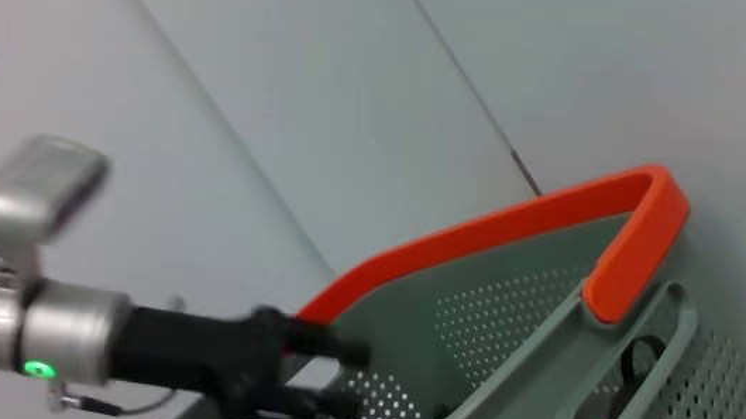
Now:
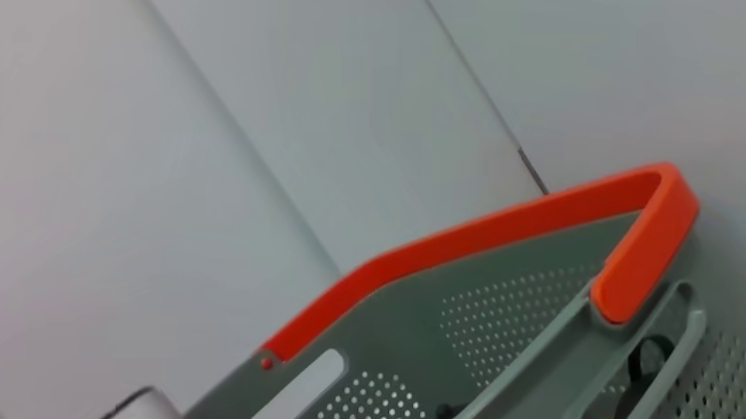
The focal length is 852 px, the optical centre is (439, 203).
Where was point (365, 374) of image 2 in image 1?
[361, 375]
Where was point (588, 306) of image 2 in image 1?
[580, 307]
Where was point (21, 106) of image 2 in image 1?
[16, 109]
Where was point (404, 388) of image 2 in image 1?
[399, 389]
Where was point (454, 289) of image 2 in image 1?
[449, 290]
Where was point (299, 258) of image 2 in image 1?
[294, 260]
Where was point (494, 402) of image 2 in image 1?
[487, 402]
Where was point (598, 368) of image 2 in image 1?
[590, 368]
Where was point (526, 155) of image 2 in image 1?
[520, 157]
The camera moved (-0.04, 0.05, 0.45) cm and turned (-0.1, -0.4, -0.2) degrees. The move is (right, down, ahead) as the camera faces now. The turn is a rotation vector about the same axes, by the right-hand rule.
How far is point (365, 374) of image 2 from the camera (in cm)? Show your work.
Match in image 1: (361, 375)
Lens distortion: small
Corrected for the turn = (361, 375) rotated by (0.1, 0.4, 0.2) degrees = (366, 373)
Disparity in x = 366 − 365 = 1 px, too small to triangulate
Depth ≈ 68.0 cm
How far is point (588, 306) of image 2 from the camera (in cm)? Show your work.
Match in image 1: (580, 307)
Lens distortion: small
Corrected for the turn = (580, 307) rotated by (0.1, 0.4, 0.2) degrees = (586, 306)
Disparity in x = 586 − 588 = -2 px, too small to triangulate
Depth ≈ 37.1 cm
